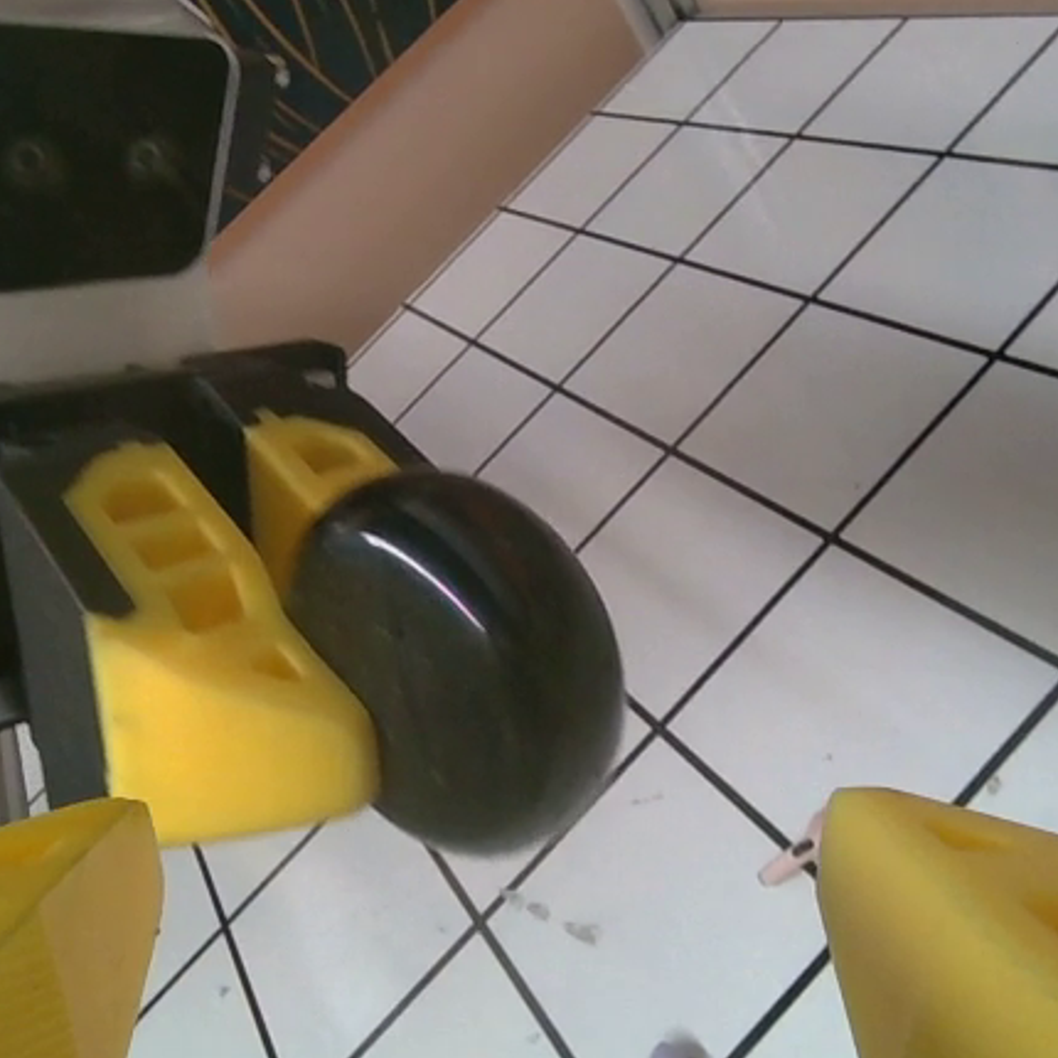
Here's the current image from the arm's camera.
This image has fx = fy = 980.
0.08 m: is the case wider than that?
No
What's the camera's distance to the case? (Unit: m) Just the number.
0.105
Estimate the actual length of the case. (Unit: m) Just the number.
0.045
